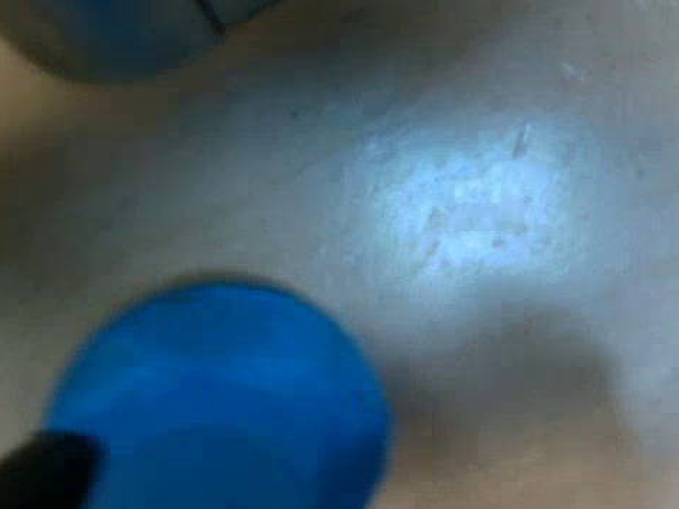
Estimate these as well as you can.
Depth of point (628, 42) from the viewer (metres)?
Roughly 0.13 metres

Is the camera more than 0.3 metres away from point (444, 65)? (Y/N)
N

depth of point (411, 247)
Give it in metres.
Roughly 0.13 metres

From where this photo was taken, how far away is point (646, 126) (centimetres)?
Roughly 13 centimetres

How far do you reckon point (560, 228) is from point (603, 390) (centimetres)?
Roughly 3 centimetres

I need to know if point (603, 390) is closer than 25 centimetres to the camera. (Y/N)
Y

